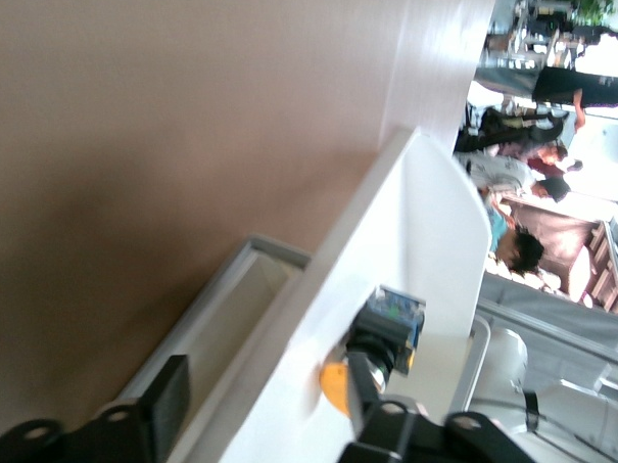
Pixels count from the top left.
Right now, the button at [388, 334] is four inches from the gripper tips.
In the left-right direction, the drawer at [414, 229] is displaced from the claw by four inches to the right.
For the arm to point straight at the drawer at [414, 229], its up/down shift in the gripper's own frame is two inches up.
